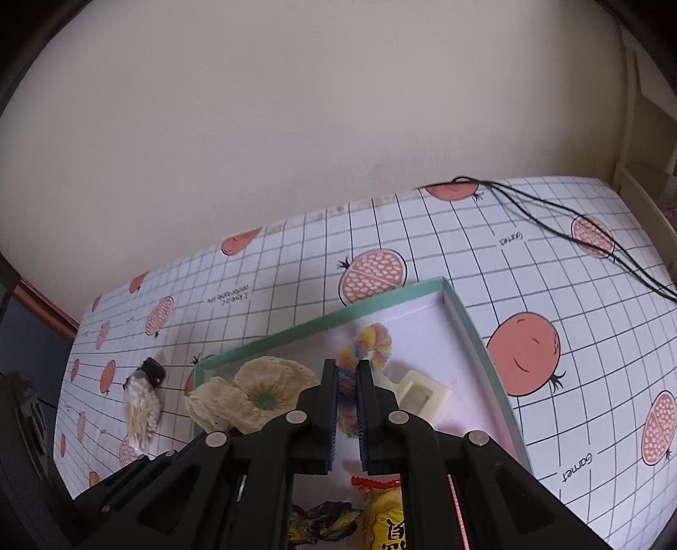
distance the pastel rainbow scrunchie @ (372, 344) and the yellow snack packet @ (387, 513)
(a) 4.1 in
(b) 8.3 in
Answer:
a
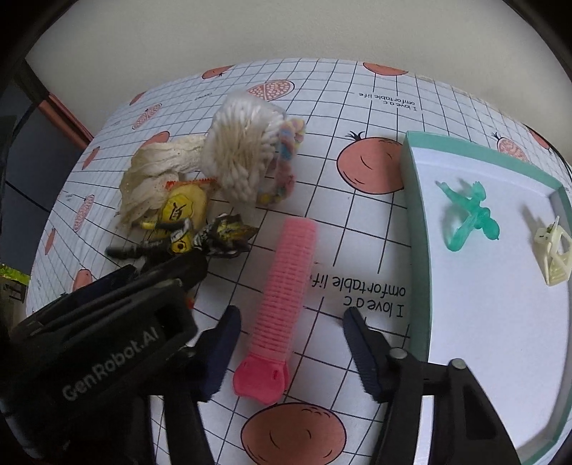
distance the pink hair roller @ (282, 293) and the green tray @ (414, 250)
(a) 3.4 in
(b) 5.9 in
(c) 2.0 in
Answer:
a
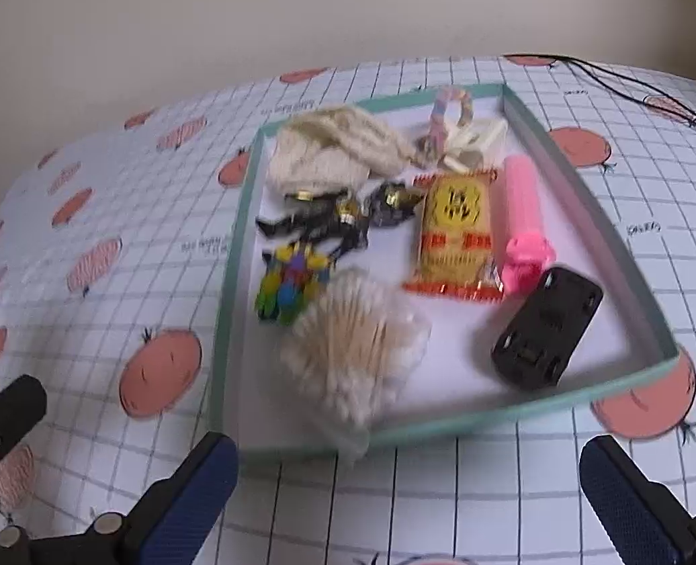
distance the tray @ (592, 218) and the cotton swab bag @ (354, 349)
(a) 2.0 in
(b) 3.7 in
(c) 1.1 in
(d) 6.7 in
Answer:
d
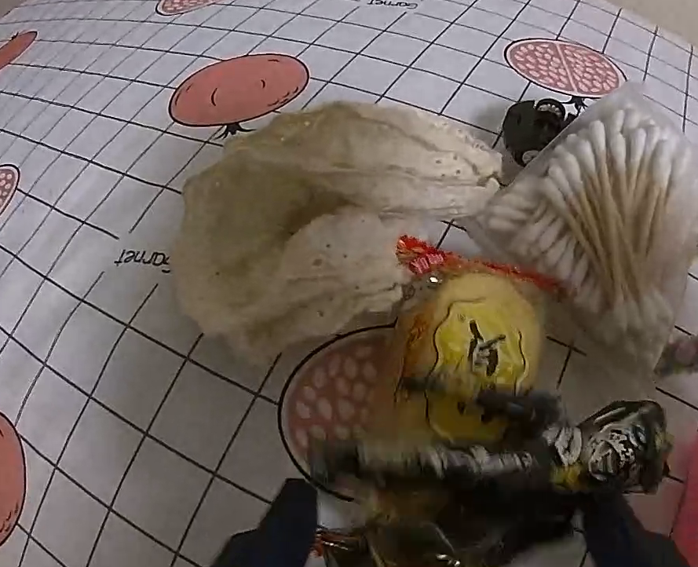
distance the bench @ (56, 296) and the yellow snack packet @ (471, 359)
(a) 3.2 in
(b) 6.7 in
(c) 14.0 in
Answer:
b
